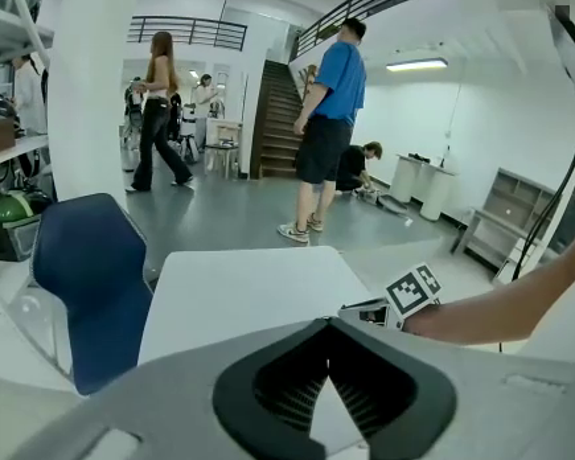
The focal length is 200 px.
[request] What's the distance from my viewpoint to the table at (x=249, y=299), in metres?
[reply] 0.55 m
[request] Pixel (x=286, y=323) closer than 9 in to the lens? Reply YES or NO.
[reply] NO
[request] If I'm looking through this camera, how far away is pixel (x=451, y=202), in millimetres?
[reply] 2305 mm
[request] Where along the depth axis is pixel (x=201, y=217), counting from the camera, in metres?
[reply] 1.80 m
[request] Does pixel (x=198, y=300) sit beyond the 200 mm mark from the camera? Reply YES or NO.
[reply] YES
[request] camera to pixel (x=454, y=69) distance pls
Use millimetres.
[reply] 1859 mm
